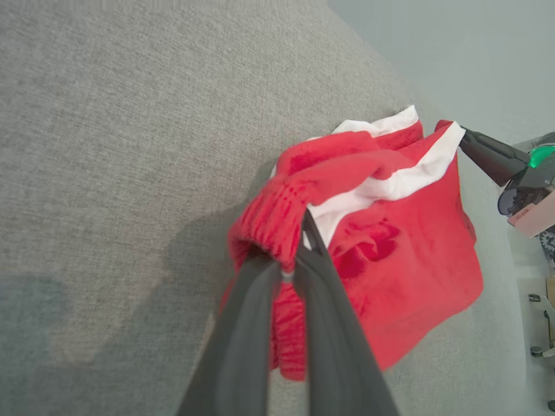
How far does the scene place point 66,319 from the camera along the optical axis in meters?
0.101

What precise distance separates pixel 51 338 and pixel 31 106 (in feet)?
0.281

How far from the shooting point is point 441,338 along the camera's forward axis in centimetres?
27.5

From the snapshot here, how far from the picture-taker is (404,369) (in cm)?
22.9

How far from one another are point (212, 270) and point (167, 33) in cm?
12.6

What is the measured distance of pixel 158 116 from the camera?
0.133m

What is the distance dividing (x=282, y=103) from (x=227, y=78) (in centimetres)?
4.1

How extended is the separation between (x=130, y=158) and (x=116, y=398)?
0.096 metres

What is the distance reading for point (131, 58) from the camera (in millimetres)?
130

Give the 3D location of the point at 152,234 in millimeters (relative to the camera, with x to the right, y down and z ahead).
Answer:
(-55, 12, 123)

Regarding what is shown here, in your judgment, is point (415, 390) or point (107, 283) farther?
point (415, 390)

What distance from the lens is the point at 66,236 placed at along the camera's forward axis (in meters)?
0.104

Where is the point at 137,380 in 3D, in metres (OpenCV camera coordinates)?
(-0.056, 0.069, 0.113)

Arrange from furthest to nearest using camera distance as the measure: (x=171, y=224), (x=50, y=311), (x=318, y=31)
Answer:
(x=318, y=31)
(x=171, y=224)
(x=50, y=311)

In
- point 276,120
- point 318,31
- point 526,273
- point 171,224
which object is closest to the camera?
point 171,224

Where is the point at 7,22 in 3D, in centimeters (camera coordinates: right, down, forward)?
(-10.5, -7.2, 10.1)

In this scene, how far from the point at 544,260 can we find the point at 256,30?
10.745 ft

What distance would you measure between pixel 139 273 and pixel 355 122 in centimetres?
19.1

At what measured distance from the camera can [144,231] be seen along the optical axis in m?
0.122

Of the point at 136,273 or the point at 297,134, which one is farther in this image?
the point at 297,134

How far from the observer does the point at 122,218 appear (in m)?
0.117

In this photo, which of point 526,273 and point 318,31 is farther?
point 526,273

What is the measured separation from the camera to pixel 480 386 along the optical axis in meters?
0.316
